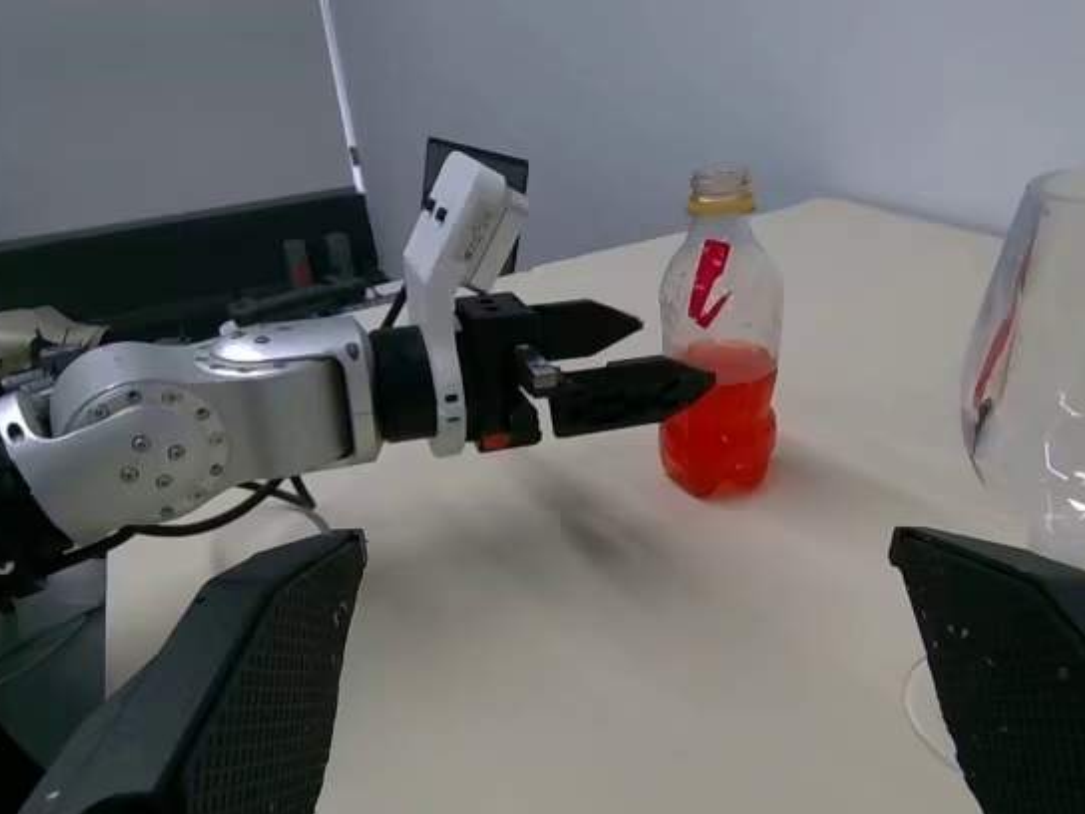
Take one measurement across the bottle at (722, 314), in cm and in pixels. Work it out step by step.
Real span ≈ 15.2 cm
Opposite edges: (722, 170), (722, 495)
Apparent span = 495 − 170 = 325 px
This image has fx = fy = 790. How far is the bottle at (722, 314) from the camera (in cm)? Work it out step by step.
Depth = focal length × real span / apparent span = 790 × 15.2 / 325 = 36.9 cm
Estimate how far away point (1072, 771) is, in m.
0.068
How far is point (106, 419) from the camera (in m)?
0.263
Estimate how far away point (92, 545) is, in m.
0.288
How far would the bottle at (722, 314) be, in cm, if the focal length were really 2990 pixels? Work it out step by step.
Depth = focal length × real span / apparent span = 2990 × 15.2 / 325 = 139.8 cm
